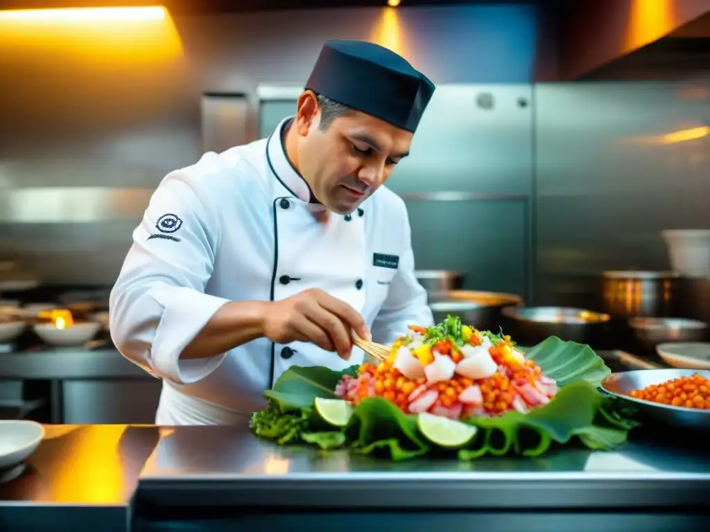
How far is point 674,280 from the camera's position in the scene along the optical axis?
329cm

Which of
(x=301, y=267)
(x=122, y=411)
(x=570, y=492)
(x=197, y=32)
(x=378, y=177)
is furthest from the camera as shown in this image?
(x=197, y=32)

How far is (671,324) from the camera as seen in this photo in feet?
10.3

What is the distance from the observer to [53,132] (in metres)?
4.23

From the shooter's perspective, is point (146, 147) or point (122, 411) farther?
point (146, 147)

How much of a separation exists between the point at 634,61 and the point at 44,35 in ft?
11.8

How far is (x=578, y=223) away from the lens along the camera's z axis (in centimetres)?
390

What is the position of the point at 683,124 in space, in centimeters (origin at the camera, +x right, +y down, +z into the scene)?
(194, -84, 387)

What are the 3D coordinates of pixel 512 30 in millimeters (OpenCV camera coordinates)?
(994, -1494, 4148)

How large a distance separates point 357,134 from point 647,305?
7.50ft

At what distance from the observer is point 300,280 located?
1.98 meters

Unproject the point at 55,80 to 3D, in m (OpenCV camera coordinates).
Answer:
(-1.93, -1.20, 4.23)

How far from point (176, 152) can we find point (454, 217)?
1.82 metres

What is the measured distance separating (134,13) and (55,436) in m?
3.55

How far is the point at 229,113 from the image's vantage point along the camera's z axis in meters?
4.09

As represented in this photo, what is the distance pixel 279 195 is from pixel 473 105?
7.26 ft

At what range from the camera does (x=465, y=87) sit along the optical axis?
3.82 meters

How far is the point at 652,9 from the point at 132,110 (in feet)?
10.0

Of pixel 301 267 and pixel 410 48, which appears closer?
pixel 301 267

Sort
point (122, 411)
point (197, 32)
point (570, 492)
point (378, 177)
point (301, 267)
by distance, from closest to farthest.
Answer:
point (570, 492)
point (378, 177)
point (301, 267)
point (122, 411)
point (197, 32)

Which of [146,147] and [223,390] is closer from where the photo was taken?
[223,390]

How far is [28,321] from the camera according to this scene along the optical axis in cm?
402

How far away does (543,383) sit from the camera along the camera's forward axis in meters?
1.36
